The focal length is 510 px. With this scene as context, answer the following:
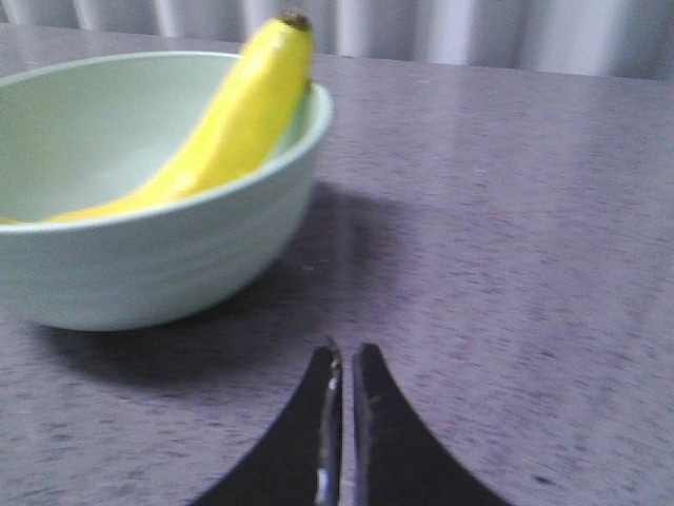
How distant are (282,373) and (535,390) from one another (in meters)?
0.111

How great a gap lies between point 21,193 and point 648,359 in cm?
33.2

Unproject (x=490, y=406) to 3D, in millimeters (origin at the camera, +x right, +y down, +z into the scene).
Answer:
(63, 69, 219)

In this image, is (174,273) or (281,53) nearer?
(174,273)

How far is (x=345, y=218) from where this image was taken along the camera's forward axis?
33.9 centimetres

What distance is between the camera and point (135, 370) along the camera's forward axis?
237 millimetres

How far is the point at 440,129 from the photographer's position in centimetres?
45.1

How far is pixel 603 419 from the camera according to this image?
0.700 ft

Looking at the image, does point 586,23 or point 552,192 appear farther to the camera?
point 586,23

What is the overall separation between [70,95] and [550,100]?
411 millimetres

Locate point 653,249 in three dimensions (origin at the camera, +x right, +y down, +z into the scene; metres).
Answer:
(0.184, 0.004, 0.307)

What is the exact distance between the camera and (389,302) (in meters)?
0.273

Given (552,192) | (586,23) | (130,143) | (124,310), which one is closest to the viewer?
(124,310)

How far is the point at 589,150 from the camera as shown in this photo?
1.349ft

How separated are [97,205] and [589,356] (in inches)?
11.11

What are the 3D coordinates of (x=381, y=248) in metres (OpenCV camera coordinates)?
(0.025, 0.004, 0.311)

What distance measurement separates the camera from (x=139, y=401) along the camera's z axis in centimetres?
22.3

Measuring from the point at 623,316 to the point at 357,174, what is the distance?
0.202 m

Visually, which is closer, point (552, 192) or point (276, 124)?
point (276, 124)

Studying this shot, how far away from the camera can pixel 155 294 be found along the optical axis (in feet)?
0.663

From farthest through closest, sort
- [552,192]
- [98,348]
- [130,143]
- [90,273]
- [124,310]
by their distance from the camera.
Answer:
1. [552,192]
2. [130,143]
3. [98,348]
4. [124,310]
5. [90,273]

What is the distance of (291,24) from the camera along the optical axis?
0.257 meters

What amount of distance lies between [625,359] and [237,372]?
0.583 feet
